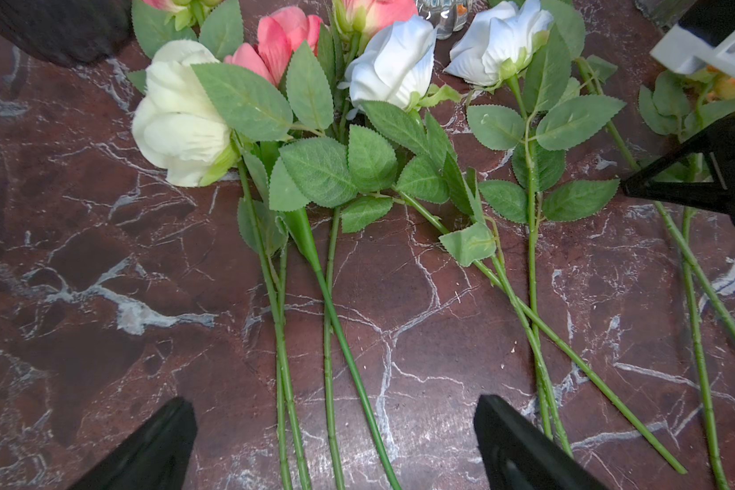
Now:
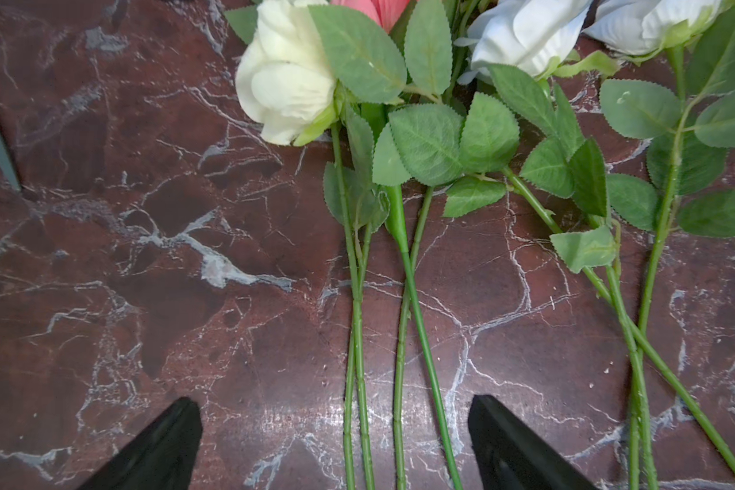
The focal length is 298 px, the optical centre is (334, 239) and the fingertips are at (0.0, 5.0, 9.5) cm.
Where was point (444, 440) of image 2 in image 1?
[379, 447]
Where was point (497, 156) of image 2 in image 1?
[383, 175]
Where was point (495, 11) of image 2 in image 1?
[359, 59]
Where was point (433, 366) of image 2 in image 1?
[359, 376]
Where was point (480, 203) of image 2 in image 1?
[373, 216]
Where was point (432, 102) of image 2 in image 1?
[317, 136]
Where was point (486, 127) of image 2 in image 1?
[367, 152]
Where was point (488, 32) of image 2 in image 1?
[356, 76]
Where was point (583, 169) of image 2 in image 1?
[452, 178]
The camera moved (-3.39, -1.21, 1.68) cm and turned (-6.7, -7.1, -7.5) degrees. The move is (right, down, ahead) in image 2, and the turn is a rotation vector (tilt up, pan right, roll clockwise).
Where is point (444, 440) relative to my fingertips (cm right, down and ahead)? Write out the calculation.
Match in image 1: (379, 447)
Lens distortion: small
Corrected for the turn = (379, 447) rotated by (6.7, 7.1, 7.5) degrees = (389, 409)
Shift in x = 389 - 444 = -55 px
Pixels from centre = 389 - 334 = 55 px
Depth = (focal length * move right - pixels from centre * move ahead) / shift = (298 * (-3.39) - 55 * 1.68) / (-55) = (-1010.22 - 92.4) / (-55) = -1102.62 / (-55) = 20.0 cm
Right of the camera ~ 7.4 cm
Down from the camera ~ 12.7 cm
Offset = (right, down, depth) - fingertips = (7.4, 12.7, 20.0) - (0.0, 5.0, 9.5) = (7.4, 7.7, 10.5) cm
Between the fingers? no
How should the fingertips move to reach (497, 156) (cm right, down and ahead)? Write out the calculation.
Match in image 1: (383, 175)
Lens distortion: small
Corrected for the turn = (383, 175) rotated by (6.7, 7.1, 7.5) degrees = (435, 145)
Shift in x = 435 - 497 = -62 px
Pixels from centre = 435 - 334 = 101 px
Depth = (focal length * move right - pixels from centre * move ahead) / shift = (298 * (-3.39) - 101 * 1.68) / (-62) = (-1010.22 - 169.68) / (-62) = -1179.9 / (-62) = 19.0 cm
Right of the camera ~ 10.4 cm
Down from the camera ~ -4.9 cm
Offset = (right, down, depth) - fingertips = (10.4, -4.9, 19.0) - (0.0, 5.0, 9.5) = (10.4, -9.9, 9.5) cm
Between the fingers? no
